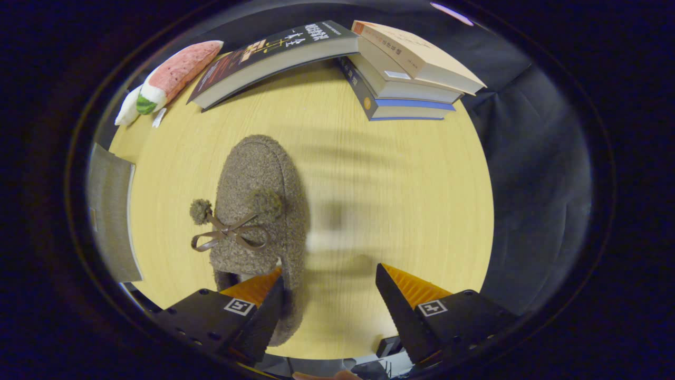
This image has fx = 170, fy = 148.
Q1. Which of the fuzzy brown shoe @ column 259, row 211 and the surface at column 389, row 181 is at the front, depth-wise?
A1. fuzzy brown shoe @ column 259, row 211

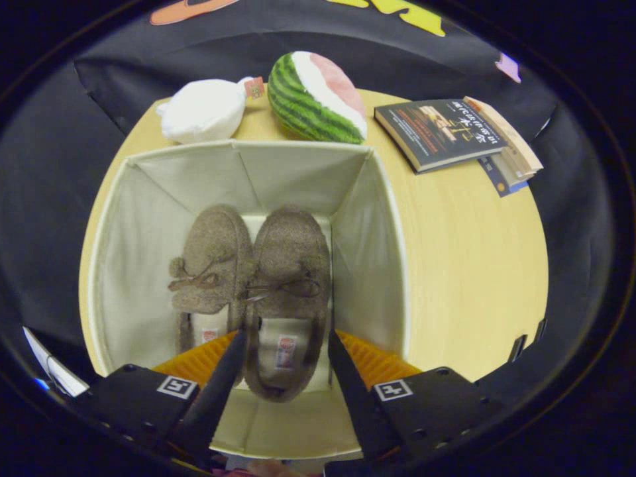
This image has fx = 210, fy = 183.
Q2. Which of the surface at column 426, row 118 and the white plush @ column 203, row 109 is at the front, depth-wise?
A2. white plush @ column 203, row 109

